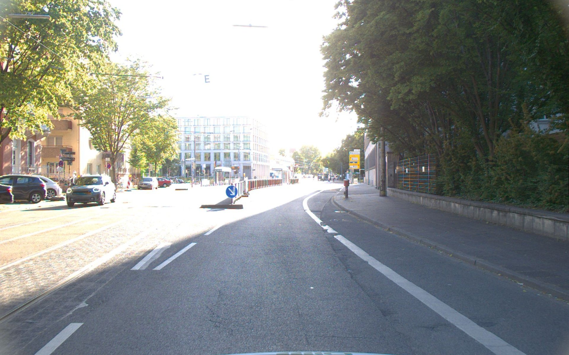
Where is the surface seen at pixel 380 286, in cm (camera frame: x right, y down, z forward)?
(134, 156, 702)

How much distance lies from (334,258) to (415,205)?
1417 centimetres

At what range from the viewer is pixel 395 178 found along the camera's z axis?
3599 centimetres

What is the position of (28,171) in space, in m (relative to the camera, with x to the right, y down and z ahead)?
(-20.61, -0.25, 37.77)

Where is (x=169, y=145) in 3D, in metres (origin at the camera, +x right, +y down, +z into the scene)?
(-18.23, -4.17, 73.03)

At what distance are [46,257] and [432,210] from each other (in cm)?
1474

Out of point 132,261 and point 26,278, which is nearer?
point 26,278

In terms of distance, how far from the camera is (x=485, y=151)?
18.1 metres

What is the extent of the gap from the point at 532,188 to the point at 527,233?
354 cm

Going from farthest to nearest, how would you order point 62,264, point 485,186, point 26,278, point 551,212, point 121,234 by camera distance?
point 485,186 → point 121,234 → point 551,212 → point 62,264 → point 26,278

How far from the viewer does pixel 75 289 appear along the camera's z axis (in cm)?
646

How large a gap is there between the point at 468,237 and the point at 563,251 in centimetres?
271

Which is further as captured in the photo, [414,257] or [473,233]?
[473,233]

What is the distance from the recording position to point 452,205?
1884 cm

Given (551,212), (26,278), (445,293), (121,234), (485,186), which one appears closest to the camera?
(445,293)

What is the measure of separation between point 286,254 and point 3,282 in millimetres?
4931

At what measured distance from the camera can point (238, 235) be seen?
12.6m

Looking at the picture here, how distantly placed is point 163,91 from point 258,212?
34.5m

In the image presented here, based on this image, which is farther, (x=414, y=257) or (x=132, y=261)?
(x=414, y=257)

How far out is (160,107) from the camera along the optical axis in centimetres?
5020

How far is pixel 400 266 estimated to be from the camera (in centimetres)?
864

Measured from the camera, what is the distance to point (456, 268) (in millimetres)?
8426

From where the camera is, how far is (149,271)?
771cm
